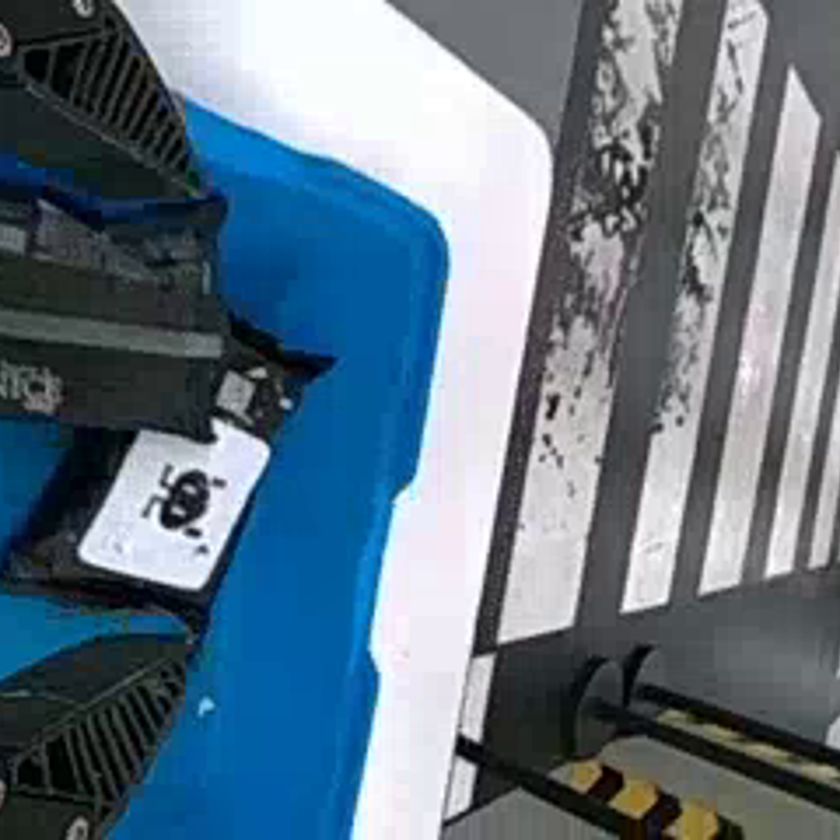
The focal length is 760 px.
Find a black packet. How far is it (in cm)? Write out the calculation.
Pixel: (127, 540)
Endpoints: (79, 435), (243, 514)
Span in the image = √((243 - 79)² + (514 - 435)²) = 182 px
Physical span ≈ 6.9 cm
Depth = focal length · physical span / span in the image = 760 · 6.9 / 182 = 28.8 cm
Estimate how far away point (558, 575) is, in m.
2.157
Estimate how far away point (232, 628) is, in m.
0.356
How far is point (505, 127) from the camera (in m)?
0.478
